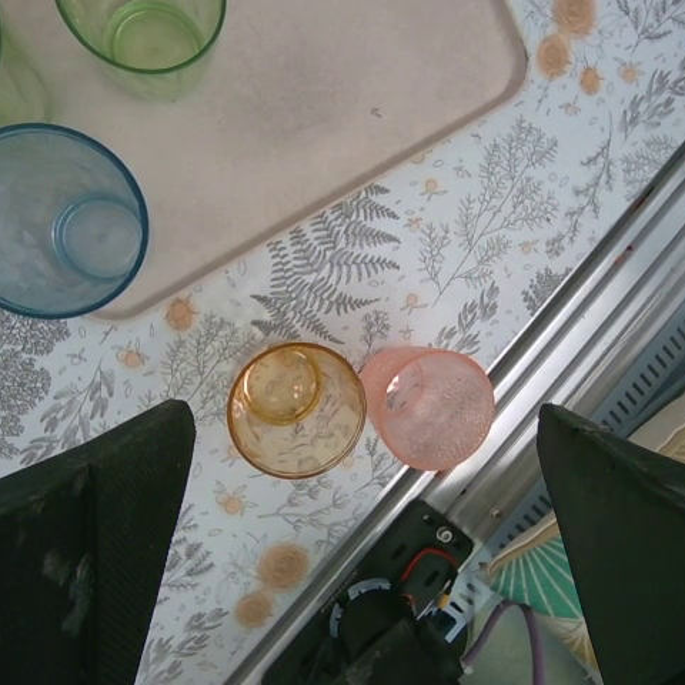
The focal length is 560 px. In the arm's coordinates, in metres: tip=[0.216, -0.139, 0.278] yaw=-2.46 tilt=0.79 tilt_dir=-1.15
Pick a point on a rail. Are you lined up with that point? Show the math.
Rail: at (650, 213)
Going straight down, the gripper lands at: (287, 341)
Error right in the image ~ 0.327 m
Error up in the image ~ 0.092 m
Image right, in the arm's axes = (cos(yaw), sin(yaw)) = (cos(-2.46), sin(-2.46)) = (-0.777, -0.630)
Image up, in the arm's axes = (-sin(yaw), cos(yaw)) = (0.630, -0.777)
Move = error right * image right + error up * image up = 0.327 * (-0.777, -0.630) + 0.092 * (0.630, -0.777) = (-0.196, -0.277) m
Target = tip + move = (0.216, -0.139) + (-0.196, -0.277) = (0.020, -0.416) m
Length of the move = sqrt((-0.196)**2 + (-0.277)**2) = 0.339 m
Lined up (within 0.02 m)? 0.339 >= 0.02, so no
